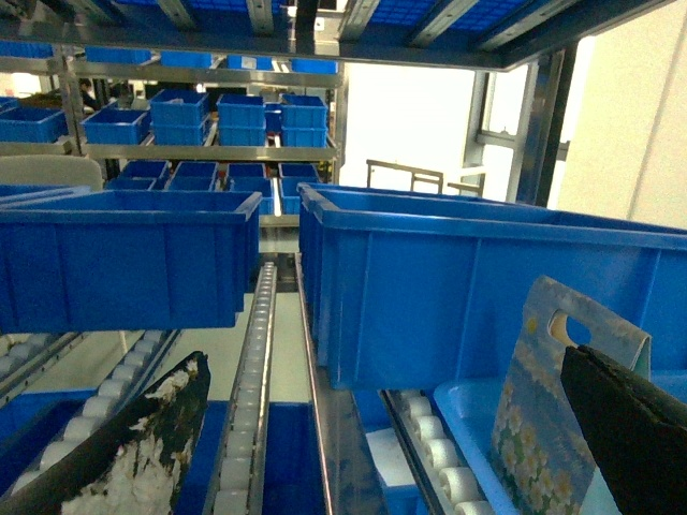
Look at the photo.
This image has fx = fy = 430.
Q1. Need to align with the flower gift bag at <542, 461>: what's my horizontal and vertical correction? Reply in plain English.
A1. Approximately 112 millimeters right and 179 millimeters down.

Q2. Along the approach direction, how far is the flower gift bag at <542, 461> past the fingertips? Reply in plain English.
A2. I'd say 99 millimeters.

